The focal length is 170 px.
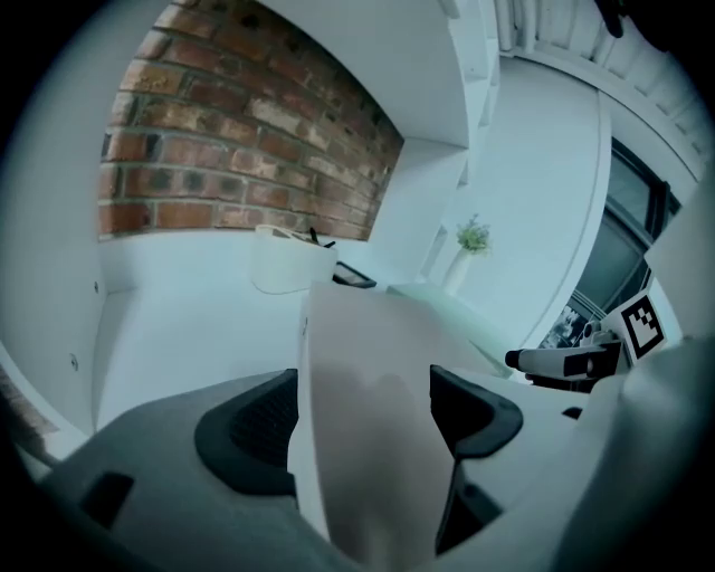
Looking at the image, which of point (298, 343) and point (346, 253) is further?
point (346, 253)

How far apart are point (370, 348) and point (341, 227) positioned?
0.513m

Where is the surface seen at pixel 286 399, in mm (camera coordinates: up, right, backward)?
(-67, -46, -85)

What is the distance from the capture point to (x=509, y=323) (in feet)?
2.467

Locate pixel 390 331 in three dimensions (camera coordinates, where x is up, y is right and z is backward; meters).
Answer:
(-0.057, 0.034, -0.211)

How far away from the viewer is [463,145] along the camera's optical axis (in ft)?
1.269

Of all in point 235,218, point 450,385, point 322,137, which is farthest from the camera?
point 322,137

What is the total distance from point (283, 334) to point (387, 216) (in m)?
0.518

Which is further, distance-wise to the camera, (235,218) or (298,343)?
(235,218)

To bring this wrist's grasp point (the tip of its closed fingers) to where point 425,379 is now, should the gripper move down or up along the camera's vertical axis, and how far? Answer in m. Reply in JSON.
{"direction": "down", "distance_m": 0.039}

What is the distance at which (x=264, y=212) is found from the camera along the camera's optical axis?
0.348 meters

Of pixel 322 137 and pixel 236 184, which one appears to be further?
pixel 322 137

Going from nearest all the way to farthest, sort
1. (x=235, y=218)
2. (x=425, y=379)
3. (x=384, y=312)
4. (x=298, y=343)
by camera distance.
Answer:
1. (x=425, y=379)
2. (x=298, y=343)
3. (x=384, y=312)
4. (x=235, y=218)

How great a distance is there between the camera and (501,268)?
0.739m

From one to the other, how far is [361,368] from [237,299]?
221 mm

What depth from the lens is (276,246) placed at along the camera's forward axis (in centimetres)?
24.6

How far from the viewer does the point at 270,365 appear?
167 millimetres

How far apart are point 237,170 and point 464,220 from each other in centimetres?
83.8

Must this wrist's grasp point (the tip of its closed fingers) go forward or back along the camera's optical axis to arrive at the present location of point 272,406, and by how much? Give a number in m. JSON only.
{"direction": "back", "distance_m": 0.039}

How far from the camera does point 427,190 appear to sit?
0.486 meters

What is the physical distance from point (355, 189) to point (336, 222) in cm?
13.9

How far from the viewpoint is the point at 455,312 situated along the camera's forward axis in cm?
40.4

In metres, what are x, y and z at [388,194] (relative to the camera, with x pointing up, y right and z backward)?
(0.329, 0.087, -0.557)

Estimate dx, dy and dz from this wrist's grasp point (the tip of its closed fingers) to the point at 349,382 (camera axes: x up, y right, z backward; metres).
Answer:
(-0.023, -0.020, -0.014)

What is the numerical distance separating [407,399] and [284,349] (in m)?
0.154

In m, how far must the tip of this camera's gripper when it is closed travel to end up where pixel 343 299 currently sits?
0.142

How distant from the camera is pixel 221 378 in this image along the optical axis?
12.7 centimetres
